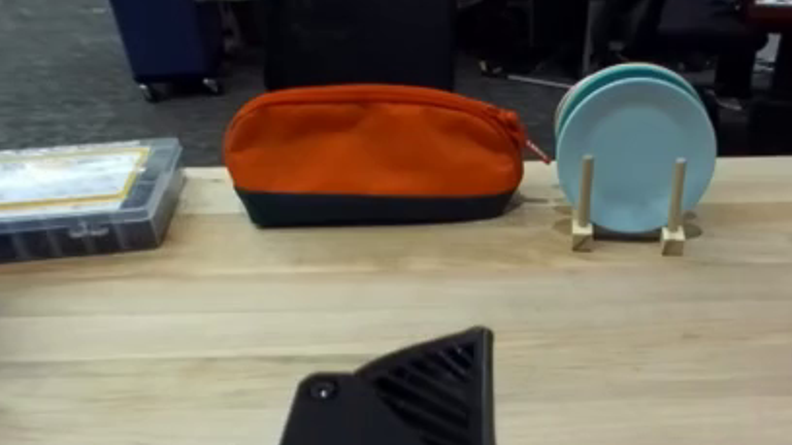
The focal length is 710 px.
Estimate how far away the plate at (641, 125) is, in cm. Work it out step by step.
Physical size ≈ 11.2 cm
Opposite edges: (560, 155), (715, 155)
Size in the image = 715 - 560 = 155 px
Distance = focal length * physical size / size in the image = 710 * 11.2 / 155 = 51.3 cm
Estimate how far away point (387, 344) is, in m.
0.456
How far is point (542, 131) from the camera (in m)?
2.766
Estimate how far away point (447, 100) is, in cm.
54.4
